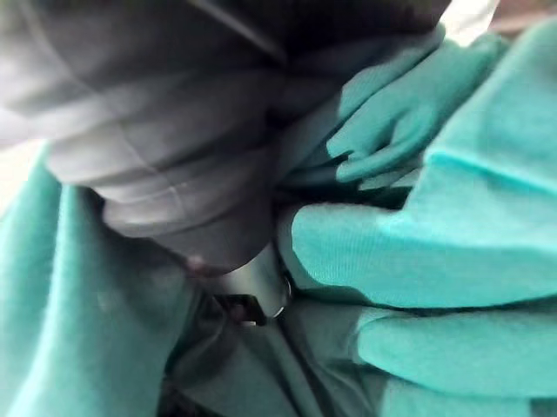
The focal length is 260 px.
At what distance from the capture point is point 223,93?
0.050m

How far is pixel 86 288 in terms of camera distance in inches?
2.45

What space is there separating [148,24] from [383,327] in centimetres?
7.9

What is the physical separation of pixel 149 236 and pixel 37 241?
1.18 inches

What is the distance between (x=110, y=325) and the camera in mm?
63

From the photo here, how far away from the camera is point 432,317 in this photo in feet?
0.204

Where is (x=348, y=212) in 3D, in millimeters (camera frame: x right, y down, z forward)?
(18, -1, 61)

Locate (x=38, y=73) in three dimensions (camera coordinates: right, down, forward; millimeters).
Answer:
(-37, -23, 42)

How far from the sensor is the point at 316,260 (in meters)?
0.067

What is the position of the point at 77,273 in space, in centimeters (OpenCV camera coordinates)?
(-4.6, 1.3, 6.2)

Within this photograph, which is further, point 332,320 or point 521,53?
point 332,320

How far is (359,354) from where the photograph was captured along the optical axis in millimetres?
71

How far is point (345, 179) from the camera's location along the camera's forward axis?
0.209ft

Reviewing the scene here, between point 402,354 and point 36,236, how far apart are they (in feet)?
0.314

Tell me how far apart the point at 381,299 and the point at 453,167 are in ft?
0.112

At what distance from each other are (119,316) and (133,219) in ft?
0.082

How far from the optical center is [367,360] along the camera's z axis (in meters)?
0.069

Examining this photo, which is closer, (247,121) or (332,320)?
(247,121)

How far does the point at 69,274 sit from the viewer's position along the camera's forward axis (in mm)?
62

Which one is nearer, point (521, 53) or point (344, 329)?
point (521, 53)
